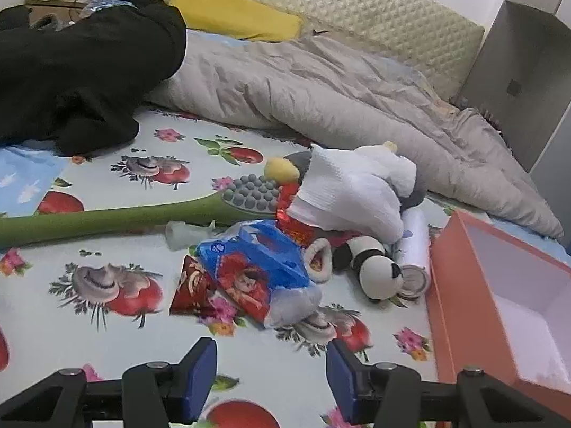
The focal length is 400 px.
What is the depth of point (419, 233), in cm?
60.9
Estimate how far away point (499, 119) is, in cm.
206.3
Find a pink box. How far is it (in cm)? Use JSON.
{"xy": [510, 311], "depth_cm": 62.6}
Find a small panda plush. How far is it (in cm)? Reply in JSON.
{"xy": [380, 275], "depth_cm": 50.3}
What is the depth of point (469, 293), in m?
0.46
